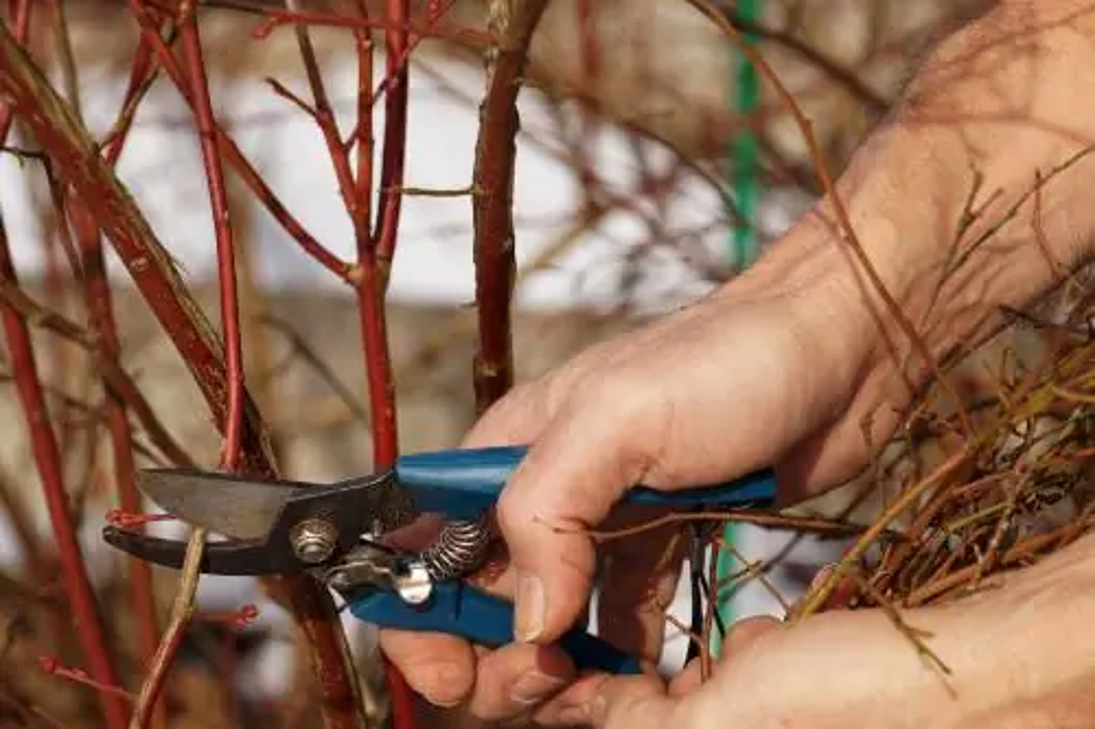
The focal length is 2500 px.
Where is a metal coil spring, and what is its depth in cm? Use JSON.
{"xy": [456, 550], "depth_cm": 78.5}
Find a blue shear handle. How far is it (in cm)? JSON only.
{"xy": [496, 469], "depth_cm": 75.7}
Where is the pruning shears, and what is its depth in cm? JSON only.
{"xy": [373, 513], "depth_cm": 77.1}
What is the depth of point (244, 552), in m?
0.76
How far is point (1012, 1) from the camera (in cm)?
83.6
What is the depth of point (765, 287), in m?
0.79
